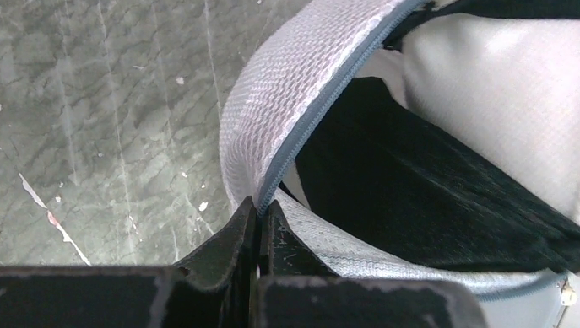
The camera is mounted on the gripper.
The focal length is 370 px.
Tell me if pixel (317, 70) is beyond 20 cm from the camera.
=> nope
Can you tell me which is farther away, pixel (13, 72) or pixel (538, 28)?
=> The more distant is pixel (13, 72).
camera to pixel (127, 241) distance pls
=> It's about 24.3 cm away.
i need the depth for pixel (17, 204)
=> Roughly 20.5 cm.
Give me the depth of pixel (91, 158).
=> 22.7 cm from the camera.
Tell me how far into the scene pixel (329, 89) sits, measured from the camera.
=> It's roughly 11.0 cm from the lens.
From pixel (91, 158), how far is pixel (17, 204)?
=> Approximately 4.7 cm.
